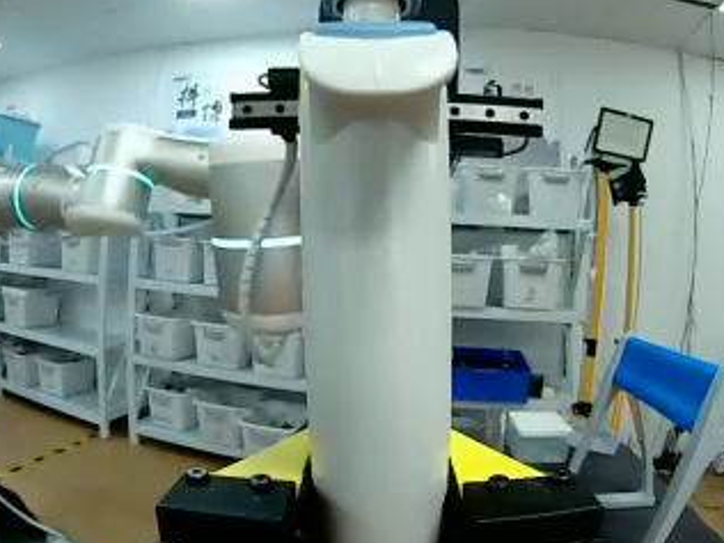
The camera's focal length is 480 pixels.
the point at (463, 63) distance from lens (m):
2.68
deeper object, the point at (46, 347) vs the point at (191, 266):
point at (46, 347)
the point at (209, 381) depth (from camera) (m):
2.73
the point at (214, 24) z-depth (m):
2.80
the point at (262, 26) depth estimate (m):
2.85
